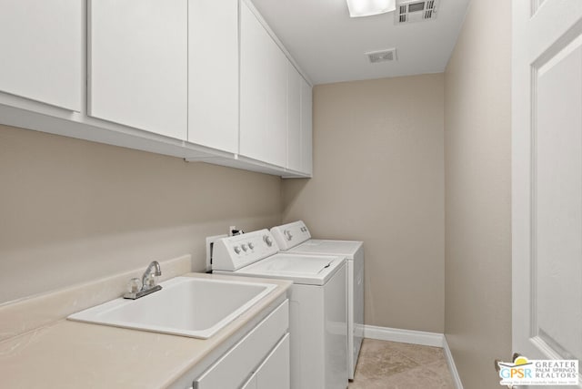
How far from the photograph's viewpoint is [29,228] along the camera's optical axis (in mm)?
1027

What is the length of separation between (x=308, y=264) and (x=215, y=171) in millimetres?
853

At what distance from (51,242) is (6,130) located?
384 millimetres

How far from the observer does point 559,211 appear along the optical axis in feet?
2.10

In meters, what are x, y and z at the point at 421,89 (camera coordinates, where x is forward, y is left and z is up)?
(2.88, -1.19, 0.95)

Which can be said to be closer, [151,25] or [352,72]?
[151,25]

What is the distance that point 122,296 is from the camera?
4.36ft

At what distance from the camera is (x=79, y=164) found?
1194mm

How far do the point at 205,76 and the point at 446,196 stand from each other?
88.8 inches

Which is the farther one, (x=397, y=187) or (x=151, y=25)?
(x=397, y=187)

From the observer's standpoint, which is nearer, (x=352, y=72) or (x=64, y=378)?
(x=64, y=378)

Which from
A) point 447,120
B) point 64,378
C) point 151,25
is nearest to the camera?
point 64,378

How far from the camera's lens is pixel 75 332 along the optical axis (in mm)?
982

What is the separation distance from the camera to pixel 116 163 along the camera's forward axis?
53.4 inches

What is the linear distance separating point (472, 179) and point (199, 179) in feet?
5.16

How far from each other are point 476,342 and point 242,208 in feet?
5.52

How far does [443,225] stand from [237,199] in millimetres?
1831

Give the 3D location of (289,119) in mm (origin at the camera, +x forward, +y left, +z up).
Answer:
(2473, 11, 583)

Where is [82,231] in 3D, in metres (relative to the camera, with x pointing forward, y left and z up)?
(1.20, 0.79, -0.14)

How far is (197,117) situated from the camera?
130cm

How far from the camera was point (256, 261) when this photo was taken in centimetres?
204

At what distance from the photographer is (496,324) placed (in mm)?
1325

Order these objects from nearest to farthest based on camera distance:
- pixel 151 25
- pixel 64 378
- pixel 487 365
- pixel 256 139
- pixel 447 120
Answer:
pixel 64 378 < pixel 151 25 < pixel 487 365 < pixel 256 139 < pixel 447 120
